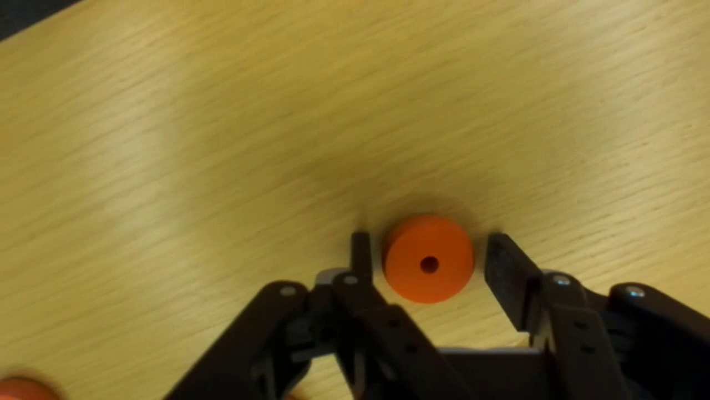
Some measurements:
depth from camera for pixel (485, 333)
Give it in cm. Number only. 18.3
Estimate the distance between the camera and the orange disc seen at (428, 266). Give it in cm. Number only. 16.2
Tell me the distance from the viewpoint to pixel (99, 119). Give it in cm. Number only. 15.0
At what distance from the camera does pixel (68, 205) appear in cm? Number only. 16.2
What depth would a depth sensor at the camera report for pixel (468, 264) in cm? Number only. 16.0
